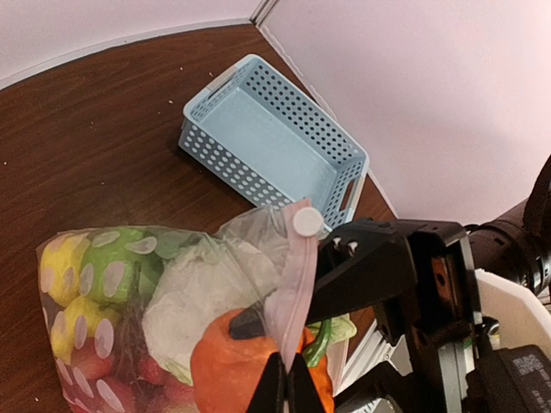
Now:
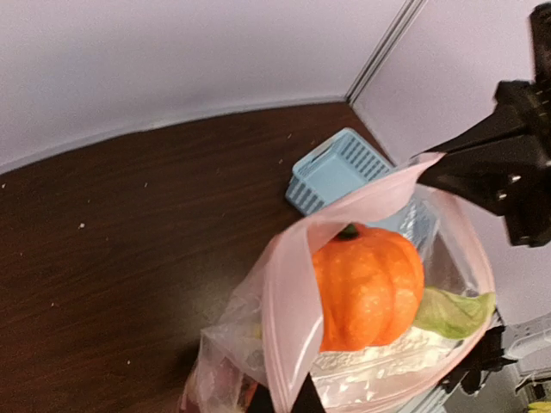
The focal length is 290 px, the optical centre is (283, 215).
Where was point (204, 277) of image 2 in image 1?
hidden
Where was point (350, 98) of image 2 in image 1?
[256, 20]
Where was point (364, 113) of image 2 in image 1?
[273, 37]
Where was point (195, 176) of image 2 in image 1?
[63, 139]
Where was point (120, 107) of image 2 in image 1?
out of view
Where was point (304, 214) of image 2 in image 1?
[205, 166]
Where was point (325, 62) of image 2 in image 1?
out of view
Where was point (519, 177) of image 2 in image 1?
moved
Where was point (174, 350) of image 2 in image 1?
hidden
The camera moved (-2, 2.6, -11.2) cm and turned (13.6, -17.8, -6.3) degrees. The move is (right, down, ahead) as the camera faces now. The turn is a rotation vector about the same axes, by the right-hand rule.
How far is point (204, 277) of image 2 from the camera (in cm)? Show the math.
Match in image 1: hidden, so can't triangulate
Depth ≈ 44.7 cm
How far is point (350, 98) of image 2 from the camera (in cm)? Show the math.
Match in image 1: (256, 20)
Lens distortion: too large to triangulate
Depth ≈ 83.3 cm
